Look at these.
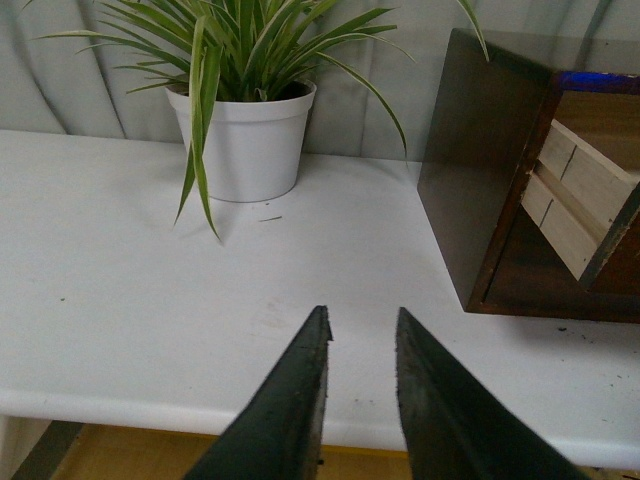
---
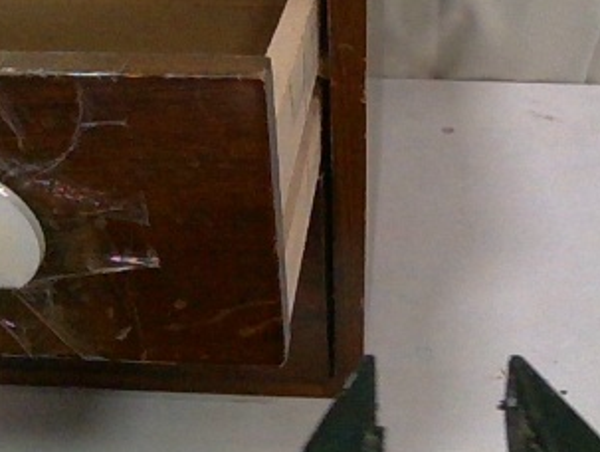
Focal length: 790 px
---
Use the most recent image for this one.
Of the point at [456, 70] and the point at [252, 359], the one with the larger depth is the point at [456, 70].
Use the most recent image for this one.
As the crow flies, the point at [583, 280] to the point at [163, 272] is 30.6 centimetres.
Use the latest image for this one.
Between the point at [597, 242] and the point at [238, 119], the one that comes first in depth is the point at [238, 119].
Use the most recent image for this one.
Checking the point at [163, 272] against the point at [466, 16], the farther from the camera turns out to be the point at [466, 16].
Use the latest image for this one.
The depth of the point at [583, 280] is 42.6 centimetres.
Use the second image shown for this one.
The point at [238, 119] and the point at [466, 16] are 49.2 centimetres apart.
